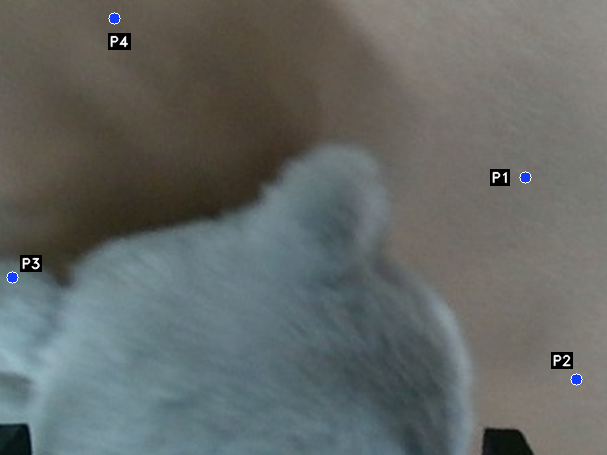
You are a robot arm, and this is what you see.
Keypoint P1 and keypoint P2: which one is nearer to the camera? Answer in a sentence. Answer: Of keypoint P2 and keypoint P1, the one nearer the lens is keypoint P1.
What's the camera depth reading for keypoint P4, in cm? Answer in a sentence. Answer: The camera is separated from keypoint P4 by 13.5 cm.
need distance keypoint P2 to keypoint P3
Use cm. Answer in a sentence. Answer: A string stretched from keypoint P2 to keypoint P3 would measure 15.4 cm.
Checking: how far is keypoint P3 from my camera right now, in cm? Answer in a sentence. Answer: Looking through the camera, keypoint P3 is about 16.3 cm away.
